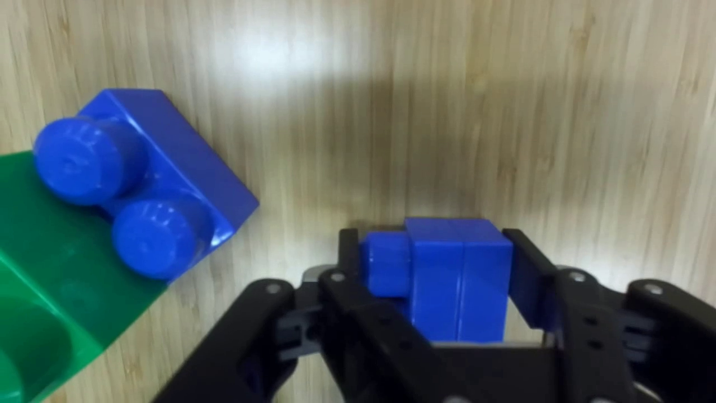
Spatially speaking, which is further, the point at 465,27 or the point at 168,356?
the point at 168,356

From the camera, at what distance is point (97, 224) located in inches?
5.24

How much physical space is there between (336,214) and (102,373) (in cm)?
14.3

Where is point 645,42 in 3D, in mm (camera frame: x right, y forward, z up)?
(115, 164, 64)

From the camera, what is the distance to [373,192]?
0.18m

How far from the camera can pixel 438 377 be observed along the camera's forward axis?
75 millimetres

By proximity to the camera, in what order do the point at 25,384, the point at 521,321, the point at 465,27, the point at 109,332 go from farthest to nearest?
the point at 521,321
the point at 465,27
the point at 109,332
the point at 25,384

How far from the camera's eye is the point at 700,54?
165 mm

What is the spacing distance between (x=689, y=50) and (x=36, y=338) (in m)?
0.24

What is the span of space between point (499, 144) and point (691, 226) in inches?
3.80

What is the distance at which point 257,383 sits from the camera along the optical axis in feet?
0.31

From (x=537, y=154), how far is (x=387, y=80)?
0.234 ft

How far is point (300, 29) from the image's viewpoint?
16.2 cm

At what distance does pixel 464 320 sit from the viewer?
0.510ft

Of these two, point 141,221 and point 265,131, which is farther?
point 265,131

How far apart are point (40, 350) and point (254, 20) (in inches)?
5.07

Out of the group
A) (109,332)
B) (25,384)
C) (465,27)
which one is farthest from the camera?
(465,27)

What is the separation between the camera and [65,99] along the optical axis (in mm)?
168

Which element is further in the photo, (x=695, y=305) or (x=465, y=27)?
(x=465, y=27)

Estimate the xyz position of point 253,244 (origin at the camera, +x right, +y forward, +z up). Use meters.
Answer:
(-0.047, 0.186, -0.018)

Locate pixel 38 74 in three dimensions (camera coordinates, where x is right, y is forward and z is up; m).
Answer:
(-0.128, 0.165, 0.052)

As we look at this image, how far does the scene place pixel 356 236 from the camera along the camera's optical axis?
0.15 meters

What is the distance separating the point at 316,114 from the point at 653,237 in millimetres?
160
